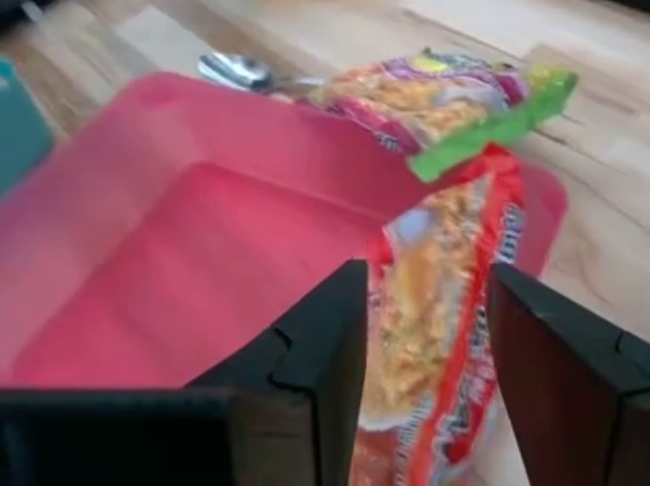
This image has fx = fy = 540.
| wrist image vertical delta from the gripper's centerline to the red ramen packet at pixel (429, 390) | down by 46 mm |
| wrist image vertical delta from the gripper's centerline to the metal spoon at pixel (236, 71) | up by 4 mm |
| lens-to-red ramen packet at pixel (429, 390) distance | 146 mm |
